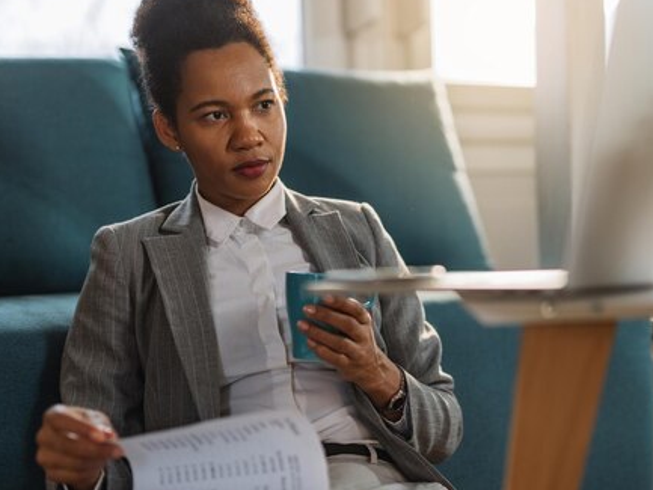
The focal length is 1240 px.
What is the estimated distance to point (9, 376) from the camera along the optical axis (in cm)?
161

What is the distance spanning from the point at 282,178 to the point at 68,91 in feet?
1.31

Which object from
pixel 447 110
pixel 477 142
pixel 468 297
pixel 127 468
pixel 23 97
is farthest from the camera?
pixel 477 142

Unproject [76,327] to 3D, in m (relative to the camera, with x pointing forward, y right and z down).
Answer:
(1.47, -0.29, 0.10)

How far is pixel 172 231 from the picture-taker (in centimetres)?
149

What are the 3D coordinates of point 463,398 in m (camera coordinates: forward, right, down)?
(2.00, 0.22, 0.25)

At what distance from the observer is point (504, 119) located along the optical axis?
3159 mm

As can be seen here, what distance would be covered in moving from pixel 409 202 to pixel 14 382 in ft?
3.08

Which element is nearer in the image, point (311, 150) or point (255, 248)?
point (255, 248)

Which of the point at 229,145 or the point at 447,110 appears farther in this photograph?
the point at 447,110

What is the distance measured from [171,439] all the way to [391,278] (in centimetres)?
27

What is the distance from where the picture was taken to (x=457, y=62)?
130 inches

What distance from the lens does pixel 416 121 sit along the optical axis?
246 cm

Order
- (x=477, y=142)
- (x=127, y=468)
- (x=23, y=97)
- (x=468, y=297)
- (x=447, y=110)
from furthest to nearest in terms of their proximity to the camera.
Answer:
(x=477, y=142) → (x=447, y=110) → (x=23, y=97) → (x=127, y=468) → (x=468, y=297)

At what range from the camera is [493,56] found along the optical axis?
336cm

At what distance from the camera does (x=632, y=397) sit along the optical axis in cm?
220

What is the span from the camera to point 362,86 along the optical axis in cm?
245

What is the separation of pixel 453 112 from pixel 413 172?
72 centimetres

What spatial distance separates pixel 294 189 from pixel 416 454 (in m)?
0.91

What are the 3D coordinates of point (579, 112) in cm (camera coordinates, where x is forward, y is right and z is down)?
(307, 63, -33)

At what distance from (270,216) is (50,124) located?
74 centimetres

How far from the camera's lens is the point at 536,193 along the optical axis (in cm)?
316

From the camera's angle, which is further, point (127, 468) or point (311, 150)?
point (311, 150)
